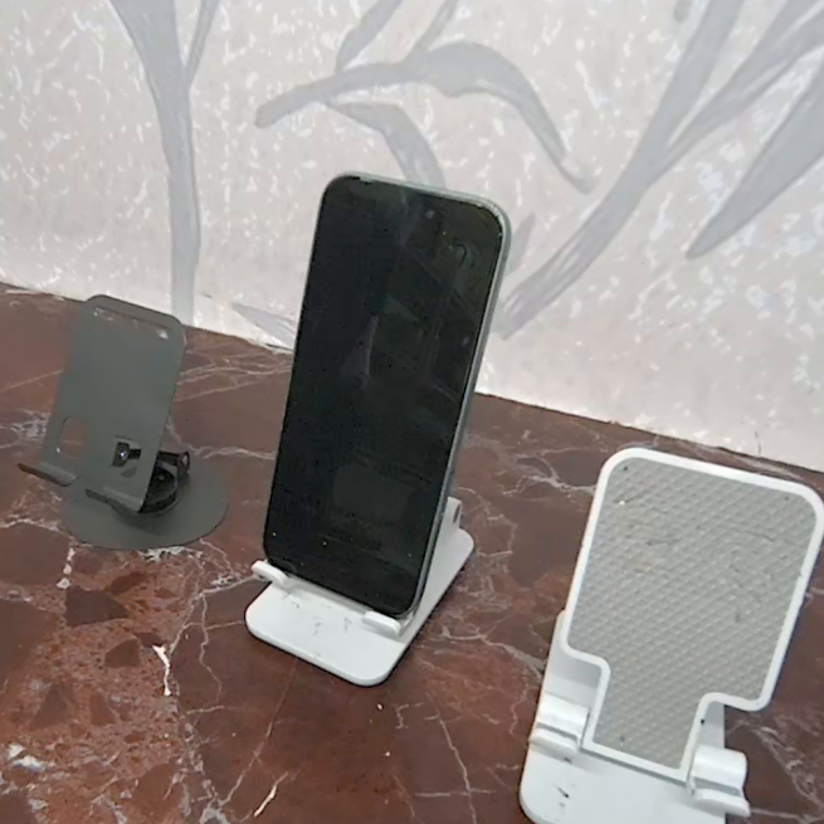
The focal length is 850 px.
Operator: Depth to the dark phone, please. [m] Just the number.
Robot: 0.314
Operator: Across, is the dark phone bigger than 0.034 m? (yes/no)
Robot: yes
Operator: what is distance of the white phone stand to the camera
[m] Just the number.
Robot: 0.346
